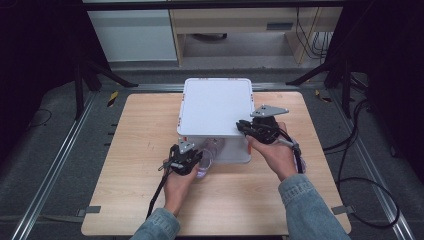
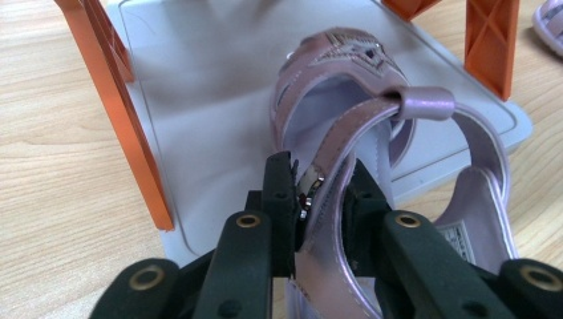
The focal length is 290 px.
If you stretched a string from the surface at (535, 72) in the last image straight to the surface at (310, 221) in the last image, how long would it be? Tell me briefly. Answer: Close to 28.3 cm.
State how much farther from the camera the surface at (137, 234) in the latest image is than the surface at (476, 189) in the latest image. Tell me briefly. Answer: Roughly 4.2 cm farther from the camera.
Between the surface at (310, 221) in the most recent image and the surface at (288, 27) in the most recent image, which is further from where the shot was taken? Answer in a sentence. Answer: I think the surface at (288, 27) in the most recent image.
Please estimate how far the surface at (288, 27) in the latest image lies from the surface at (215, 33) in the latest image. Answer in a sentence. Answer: That's roughly 6.1 cm.
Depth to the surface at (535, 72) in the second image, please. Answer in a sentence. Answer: It's 24.6 cm away.
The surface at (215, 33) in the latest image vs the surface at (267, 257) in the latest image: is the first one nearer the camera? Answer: no
